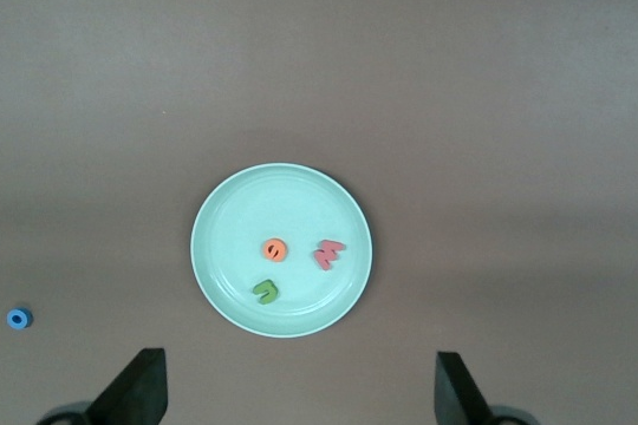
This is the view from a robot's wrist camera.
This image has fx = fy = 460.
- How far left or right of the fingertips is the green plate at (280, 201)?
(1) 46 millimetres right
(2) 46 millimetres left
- 2
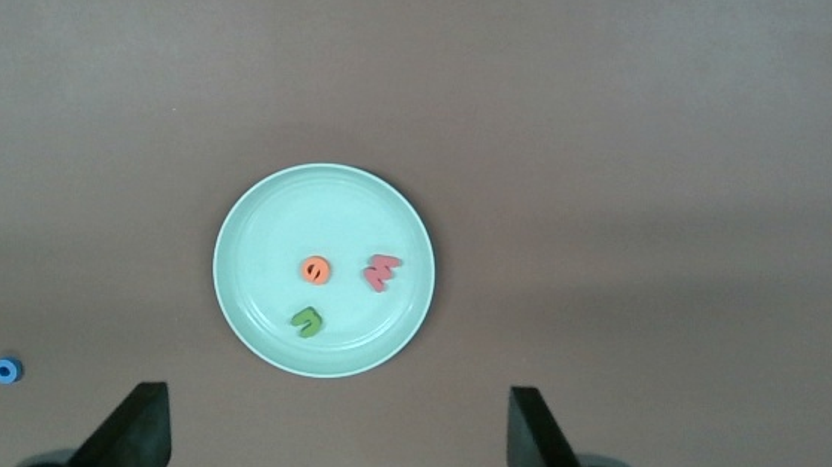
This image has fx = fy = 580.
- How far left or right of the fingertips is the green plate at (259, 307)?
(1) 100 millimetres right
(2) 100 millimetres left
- 2
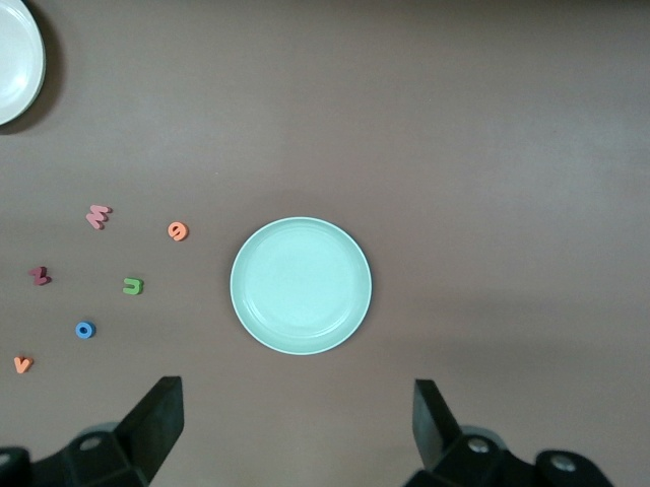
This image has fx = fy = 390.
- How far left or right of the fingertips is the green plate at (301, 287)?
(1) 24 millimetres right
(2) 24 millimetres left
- 2
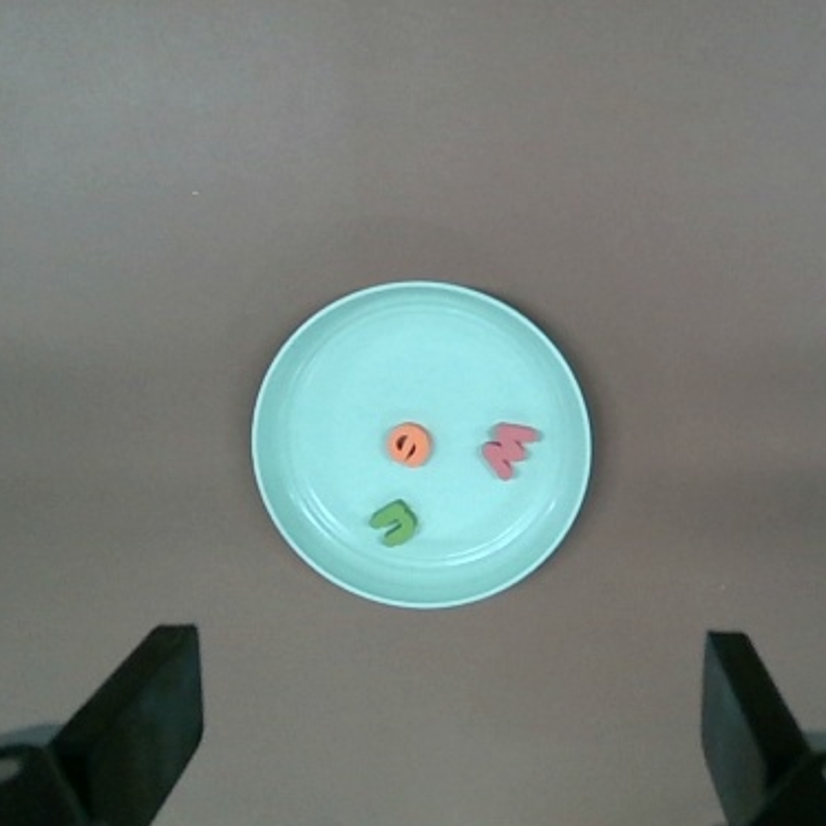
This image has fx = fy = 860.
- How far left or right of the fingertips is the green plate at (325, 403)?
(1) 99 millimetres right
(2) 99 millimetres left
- 2
